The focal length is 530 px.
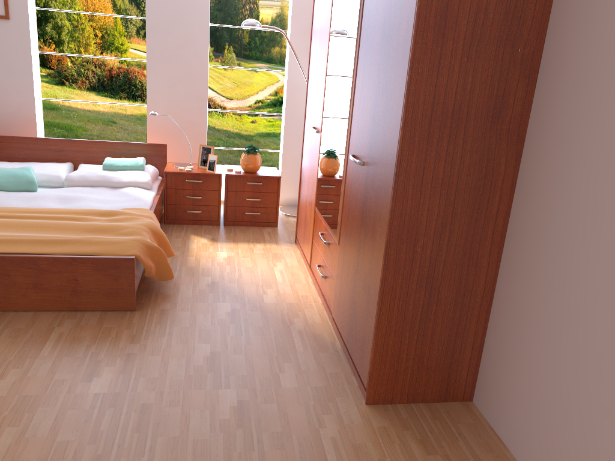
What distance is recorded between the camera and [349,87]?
8.29 ft

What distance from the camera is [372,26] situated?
86.8 inches

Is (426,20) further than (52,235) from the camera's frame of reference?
No

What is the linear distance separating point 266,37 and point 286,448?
546 cm

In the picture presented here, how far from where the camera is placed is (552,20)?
177 centimetres

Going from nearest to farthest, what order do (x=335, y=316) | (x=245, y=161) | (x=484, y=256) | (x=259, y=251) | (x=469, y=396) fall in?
1. (x=484, y=256)
2. (x=469, y=396)
3. (x=335, y=316)
4. (x=259, y=251)
5. (x=245, y=161)

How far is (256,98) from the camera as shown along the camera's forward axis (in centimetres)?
658

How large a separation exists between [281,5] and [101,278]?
183 inches

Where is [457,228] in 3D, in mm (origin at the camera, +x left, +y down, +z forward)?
(-555, -8, 1972)

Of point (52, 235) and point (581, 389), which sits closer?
point (581, 389)

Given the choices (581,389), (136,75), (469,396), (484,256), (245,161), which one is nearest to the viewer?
(581,389)

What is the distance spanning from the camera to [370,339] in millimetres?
2130

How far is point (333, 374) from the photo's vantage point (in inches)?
92.5

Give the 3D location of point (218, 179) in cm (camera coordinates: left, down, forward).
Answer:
(69, -40, 416)

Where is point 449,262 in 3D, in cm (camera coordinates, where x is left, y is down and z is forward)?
(-54, 12, 201)

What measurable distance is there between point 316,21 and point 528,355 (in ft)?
8.16

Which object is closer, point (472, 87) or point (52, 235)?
point (472, 87)

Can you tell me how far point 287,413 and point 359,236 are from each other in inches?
31.1

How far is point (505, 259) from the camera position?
6.60 ft

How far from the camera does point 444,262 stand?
201 centimetres

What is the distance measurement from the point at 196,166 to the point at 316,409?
107 inches

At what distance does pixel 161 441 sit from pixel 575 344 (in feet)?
4.59

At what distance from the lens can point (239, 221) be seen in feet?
14.1
